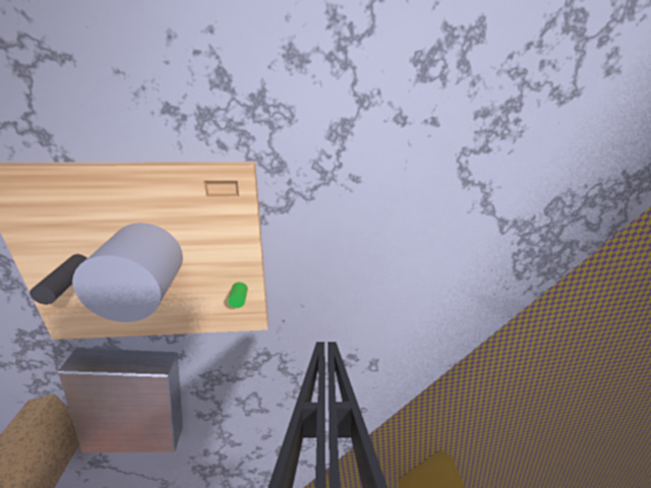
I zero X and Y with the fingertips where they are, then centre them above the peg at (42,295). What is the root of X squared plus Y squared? 126 mm
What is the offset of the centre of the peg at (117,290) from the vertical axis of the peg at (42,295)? 36 mm
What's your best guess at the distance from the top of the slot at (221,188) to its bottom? 5 mm
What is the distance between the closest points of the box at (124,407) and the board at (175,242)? 14 mm
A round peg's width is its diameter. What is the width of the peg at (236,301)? 9 mm
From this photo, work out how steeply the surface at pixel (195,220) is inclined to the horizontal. 0 deg
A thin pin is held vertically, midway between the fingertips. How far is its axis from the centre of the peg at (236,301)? 56 mm
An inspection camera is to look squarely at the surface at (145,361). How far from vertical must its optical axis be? 90 deg
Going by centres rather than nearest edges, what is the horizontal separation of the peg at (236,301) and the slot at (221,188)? 61 mm
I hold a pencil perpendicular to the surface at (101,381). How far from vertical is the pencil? 0 deg
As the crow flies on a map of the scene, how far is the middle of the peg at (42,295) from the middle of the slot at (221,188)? 89 mm
